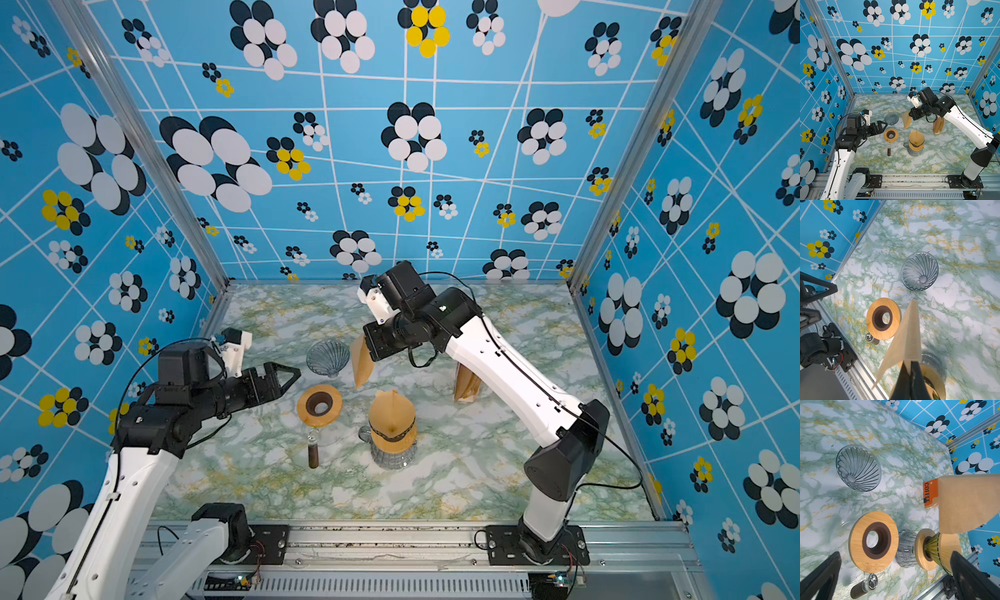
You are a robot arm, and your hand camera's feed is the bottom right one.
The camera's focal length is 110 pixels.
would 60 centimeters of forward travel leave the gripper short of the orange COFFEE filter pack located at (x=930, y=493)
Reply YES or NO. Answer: NO
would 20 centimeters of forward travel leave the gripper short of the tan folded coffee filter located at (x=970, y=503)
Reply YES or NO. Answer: NO
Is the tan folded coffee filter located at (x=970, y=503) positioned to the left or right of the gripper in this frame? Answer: The lateral correction needed for the tan folded coffee filter located at (x=970, y=503) is to the right.
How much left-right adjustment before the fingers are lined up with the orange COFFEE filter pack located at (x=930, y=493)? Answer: The left/right displacement of the orange COFFEE filter pack located at (x=930, y=493) relative to the tool tip is 161 millimeters to the right.
